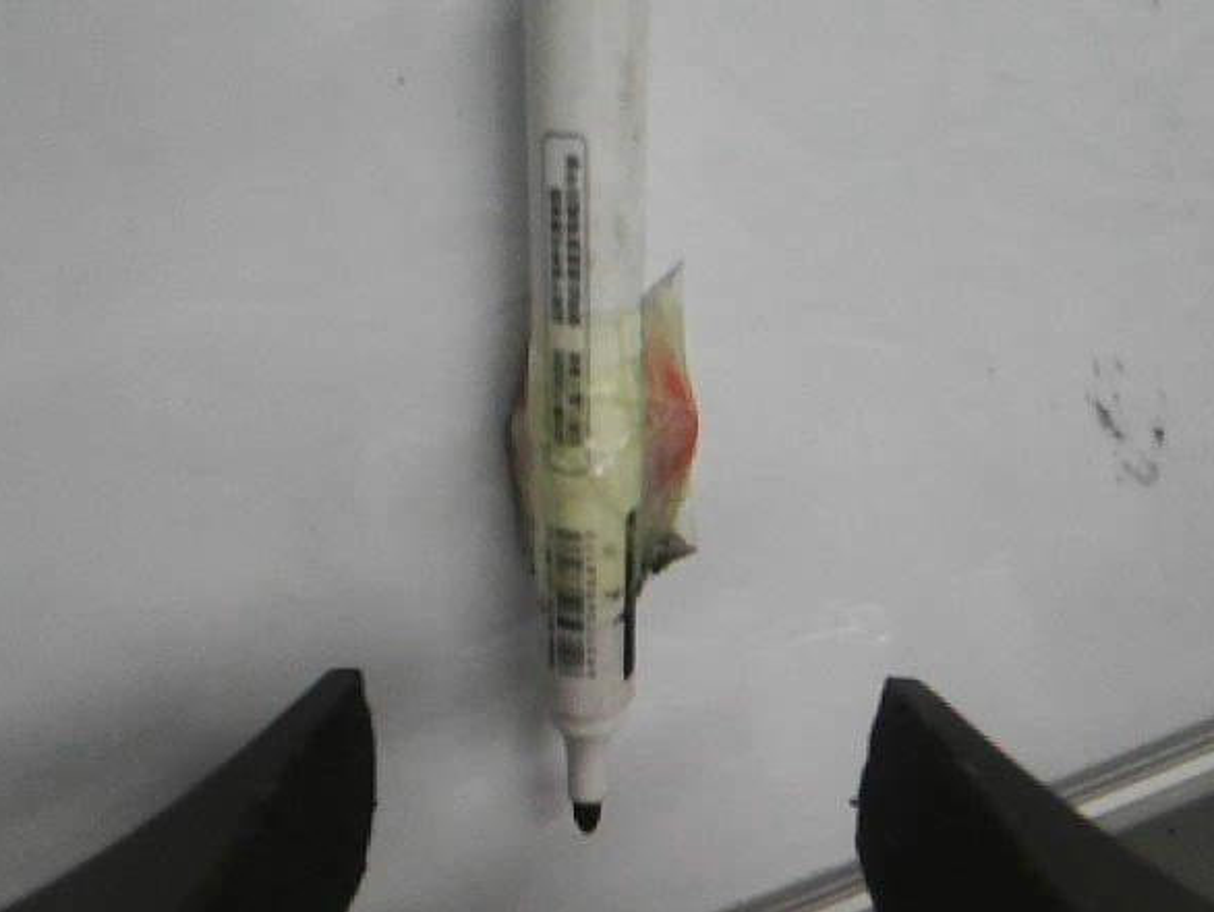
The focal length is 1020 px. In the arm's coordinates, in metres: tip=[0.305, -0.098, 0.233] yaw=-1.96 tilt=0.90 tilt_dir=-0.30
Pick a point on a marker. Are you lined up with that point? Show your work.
Marker: pixel (585, 42)
Going straight down, the gripper lands at: (656, 898)
Gap right in the picture ≈ -0.002 m
Gap up in the picture ≈ 0.074 m
Picture right, in the arm's axes = (cos(yaw), sin(yaw)) = (cos(-1.96), sin(-1.96)) = (-0.379, -0.925)
Picture up, in the arm's axes = (-sin(yaw), cos(yaw)) = (0.925, -0.379)
Move = gap right × picture right + gap up × picture up = -0.002 × (-0.379, -0.925) + 0.074 × (0.925, -0.379) = (0.069, -0.026) m
Target = tip + move = (0.305, -0.098) + (0.069, -0.026) = (0.374, -0.124) m
Length of the move = √(0.069² + (-0.026)²) = 0.074 m
Lined up (within 0.02 m)? 0.074 ≥ 0.02, so no
